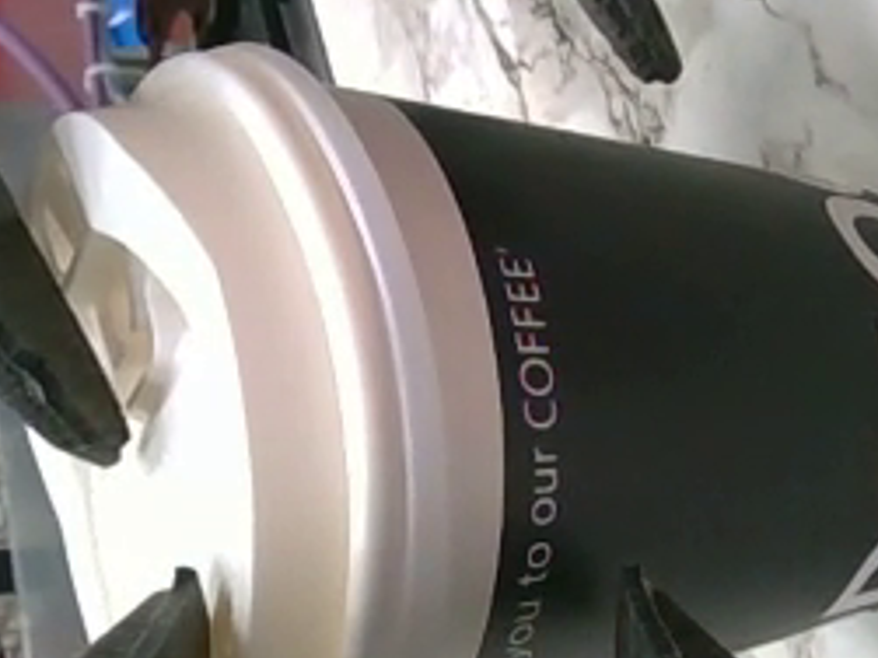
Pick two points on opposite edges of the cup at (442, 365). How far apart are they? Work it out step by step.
Actual size ≈ 12.0 cm
Endpoints: (62, 511), (876, 200)
Apparent size = √((876 - 62)² + (511 - 200)²) = 871 px
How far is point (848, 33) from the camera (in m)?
0.221
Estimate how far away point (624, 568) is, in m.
0.150
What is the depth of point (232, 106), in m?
0.144
